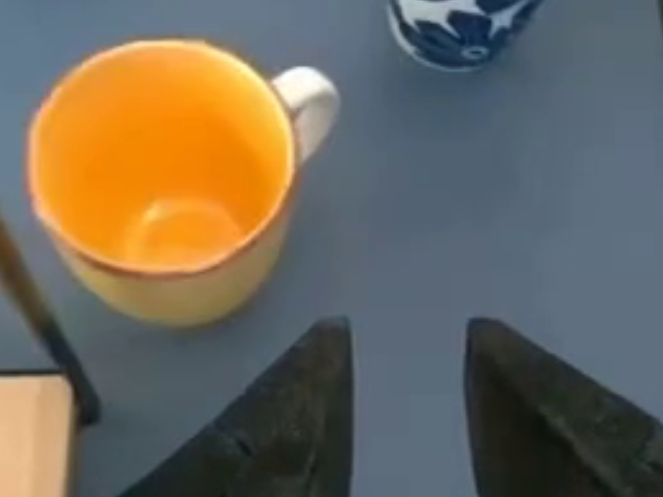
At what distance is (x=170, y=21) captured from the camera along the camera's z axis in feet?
1.306

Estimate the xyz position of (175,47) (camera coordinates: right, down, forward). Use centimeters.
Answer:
(-5.3, -6.8, 27.7)

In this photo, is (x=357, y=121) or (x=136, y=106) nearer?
(x=136, y=106)

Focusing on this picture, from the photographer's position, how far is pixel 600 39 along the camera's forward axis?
420 millimetres

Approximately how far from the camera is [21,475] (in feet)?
0.906

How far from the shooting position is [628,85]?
1.347ft

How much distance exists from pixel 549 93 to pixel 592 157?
0.128 ft

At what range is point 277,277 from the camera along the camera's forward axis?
356 mm

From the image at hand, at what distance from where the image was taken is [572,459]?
69mm

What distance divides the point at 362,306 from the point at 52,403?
132mm

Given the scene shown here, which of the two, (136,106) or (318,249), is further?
(318,249)

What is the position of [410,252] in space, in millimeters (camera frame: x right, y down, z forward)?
(35, 1, 367)

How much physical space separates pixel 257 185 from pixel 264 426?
251 mm

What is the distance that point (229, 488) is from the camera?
63 mm

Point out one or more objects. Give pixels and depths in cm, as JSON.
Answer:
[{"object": "orange mug", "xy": [159, 180], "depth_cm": 33.8}]

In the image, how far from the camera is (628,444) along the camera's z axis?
71mm

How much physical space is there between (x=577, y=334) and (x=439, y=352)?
0.062 metres

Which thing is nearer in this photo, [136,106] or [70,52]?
[136,106]
